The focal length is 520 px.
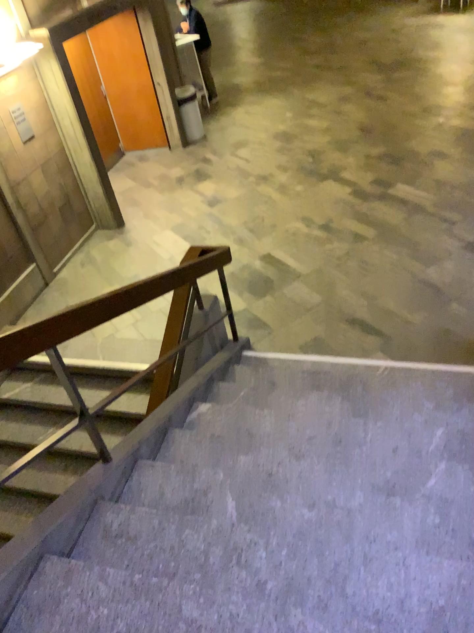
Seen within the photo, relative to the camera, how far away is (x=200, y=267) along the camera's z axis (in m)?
3.19

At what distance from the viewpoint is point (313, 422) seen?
112 inches

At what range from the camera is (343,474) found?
2361 millimetres

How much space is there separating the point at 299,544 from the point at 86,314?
1.26 metres

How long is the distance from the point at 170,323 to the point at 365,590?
76.8 inches

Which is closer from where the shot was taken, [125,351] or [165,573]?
[165,573]

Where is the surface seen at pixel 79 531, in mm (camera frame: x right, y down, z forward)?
(-631, 891, 2109)

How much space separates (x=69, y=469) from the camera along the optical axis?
424 centimetres

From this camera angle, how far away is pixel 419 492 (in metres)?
2.21

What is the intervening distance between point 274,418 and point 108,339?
240 cm

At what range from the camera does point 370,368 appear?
3580 millimetres

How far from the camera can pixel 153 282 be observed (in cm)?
274

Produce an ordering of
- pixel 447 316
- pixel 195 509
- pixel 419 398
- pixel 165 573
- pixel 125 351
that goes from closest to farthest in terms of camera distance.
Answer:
1. pixel 165 573
2. pixel 195 509
3. pixel 419 398
4. pixel 447 316
5. pixel 125 351

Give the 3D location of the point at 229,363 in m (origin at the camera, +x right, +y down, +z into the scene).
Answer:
(-0.05, 0.39, 3.82)

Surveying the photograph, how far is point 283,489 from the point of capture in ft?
7.53

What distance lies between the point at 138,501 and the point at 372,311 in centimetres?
276

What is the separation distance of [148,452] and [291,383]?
1124mm

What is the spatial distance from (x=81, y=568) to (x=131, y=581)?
20 centimetres

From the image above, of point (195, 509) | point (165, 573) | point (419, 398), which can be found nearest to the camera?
point (165, 573)

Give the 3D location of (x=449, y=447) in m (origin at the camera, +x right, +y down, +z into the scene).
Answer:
(1.03, 0.66, 2.53)

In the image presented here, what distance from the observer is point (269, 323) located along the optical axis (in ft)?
14.7

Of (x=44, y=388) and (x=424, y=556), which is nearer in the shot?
(x=424, y=556)

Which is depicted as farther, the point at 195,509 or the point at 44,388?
the point at 44,388
